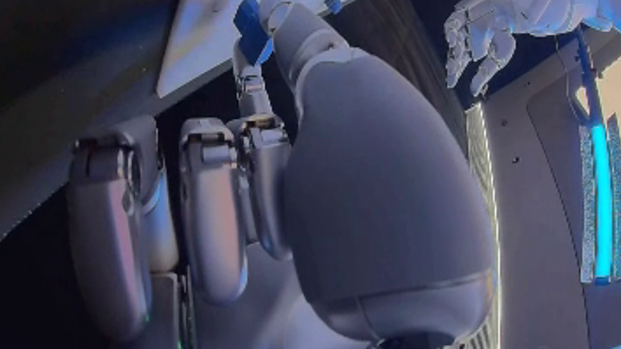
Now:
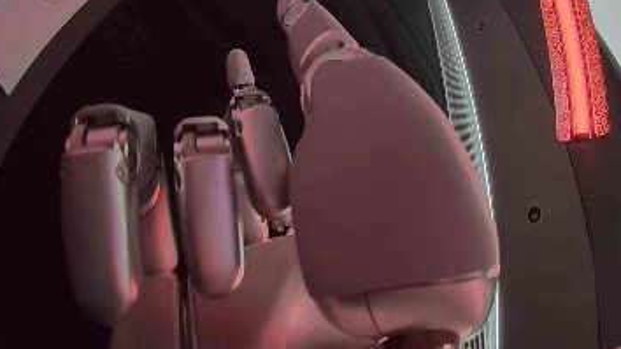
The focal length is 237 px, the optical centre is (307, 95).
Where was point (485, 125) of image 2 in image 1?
[506, 255]
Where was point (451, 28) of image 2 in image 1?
[487, 156]
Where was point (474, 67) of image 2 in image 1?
[504, 199]
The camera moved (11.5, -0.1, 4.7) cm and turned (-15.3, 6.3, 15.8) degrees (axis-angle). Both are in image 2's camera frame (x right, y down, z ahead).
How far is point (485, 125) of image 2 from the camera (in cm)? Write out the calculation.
In image 1: (506, 255)
Lens distortion: too large to triangulate
Estimated depth ~ 119.6 cm
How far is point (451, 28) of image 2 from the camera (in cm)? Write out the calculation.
In image 1: (487, 156)
Lens distortion: too large to triangulate
Estimated depth ~ 184.0 cm
